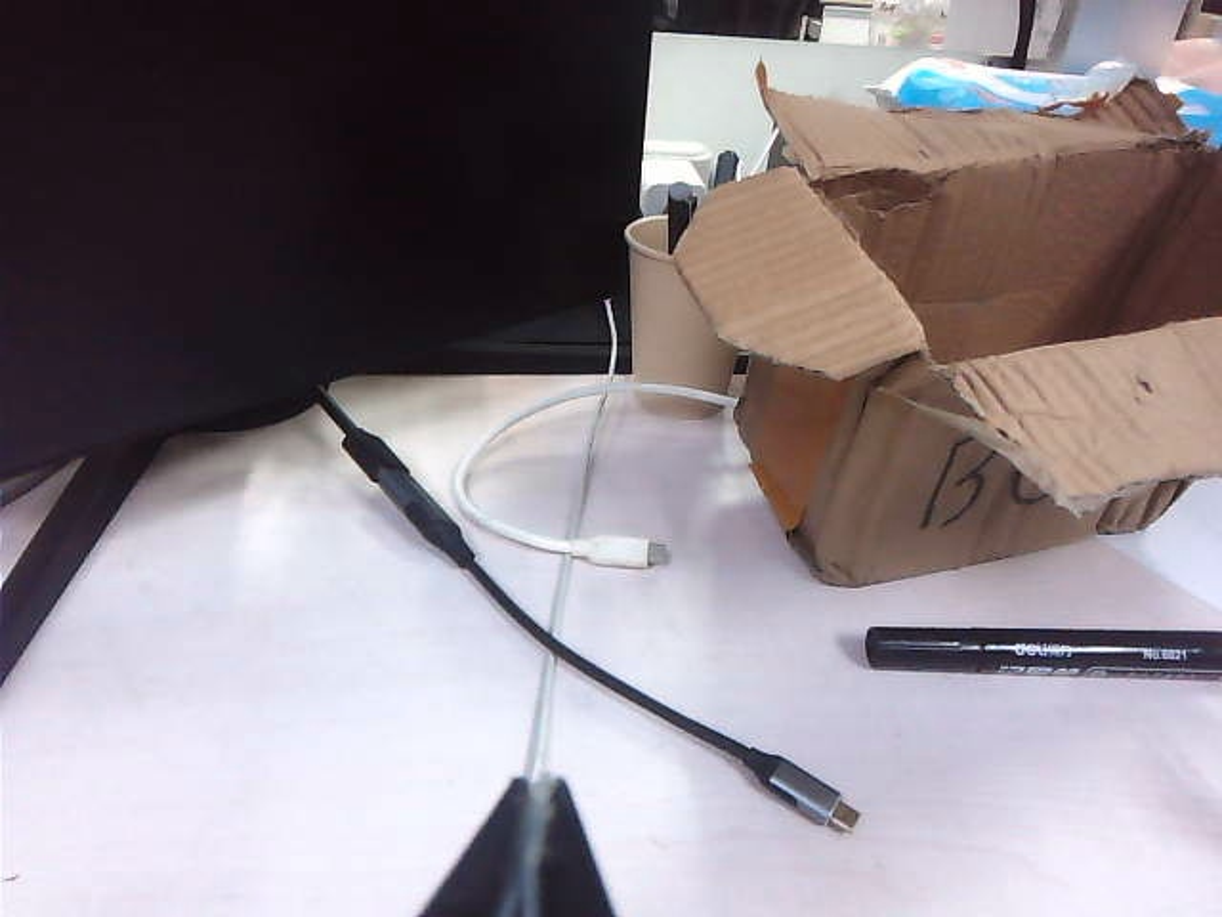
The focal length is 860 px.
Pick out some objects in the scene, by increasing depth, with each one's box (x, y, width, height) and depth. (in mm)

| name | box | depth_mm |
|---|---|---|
| black usb-c cable | [319, 388, 540, 443] | 264 |
| black monitor | [0, 0, 651, 480] | 303 |
| black pen | [865, 627, 357, 53] | 320 |
| white usb-c cable | [453, 382, 284, 187] | 365 |
| brown cardboard box | [676, 78, 546, 507] | 409 |
| brown paper cup | [624, 216, 113, 202] | 440 |
| blue white plastic package | [869, 57, 267, 56] | 492 |

